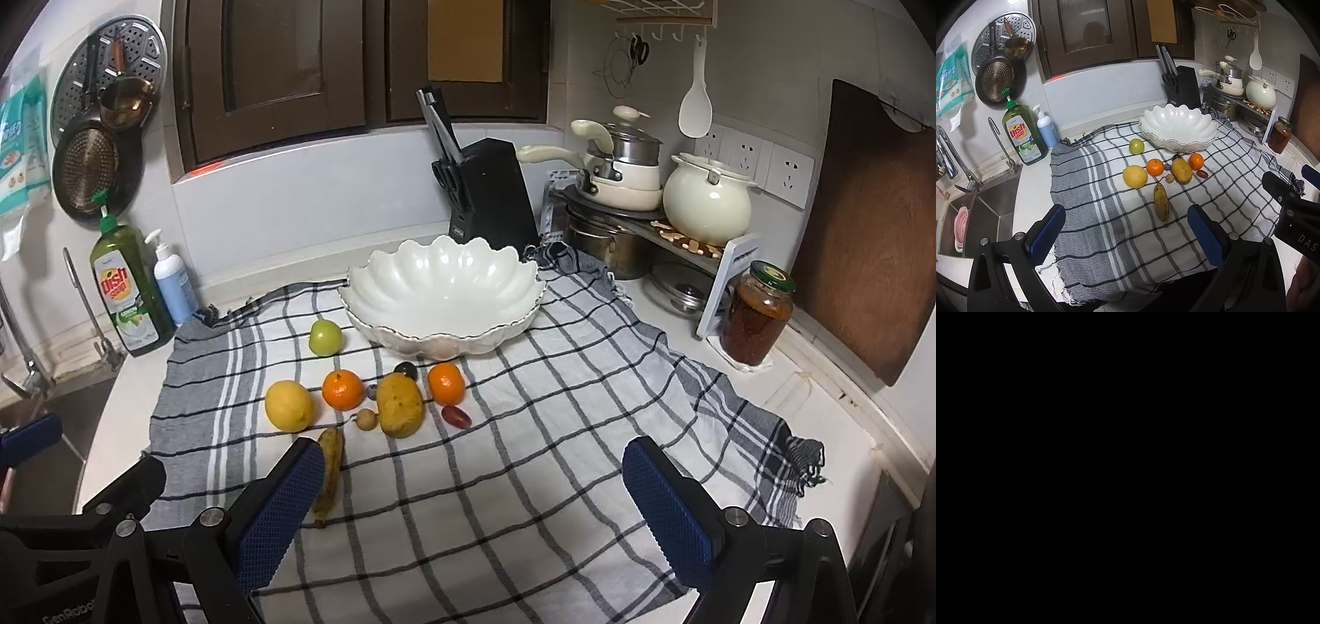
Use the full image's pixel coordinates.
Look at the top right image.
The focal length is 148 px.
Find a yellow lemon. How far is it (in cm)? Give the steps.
Pixel: (1134, 176)
Edge pixels: (1122, 177), (1147, 177)
Span in the image = 1147 - 1122 = 25 px
Real span: about 5.9 cm
Distance from the camera = focal length * real span / span in the image = 148 * 5.9 / 25 = 34.9 cm
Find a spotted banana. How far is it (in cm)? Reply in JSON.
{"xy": [1161, 205], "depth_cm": 29.9}
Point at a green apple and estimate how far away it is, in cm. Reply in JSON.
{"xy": [1136, 146], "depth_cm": 43.6}
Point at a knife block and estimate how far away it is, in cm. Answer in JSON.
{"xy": [1183, 86], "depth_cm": 51.0}
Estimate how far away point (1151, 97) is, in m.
0.636
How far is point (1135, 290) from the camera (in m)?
0.192
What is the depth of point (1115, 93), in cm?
56.9
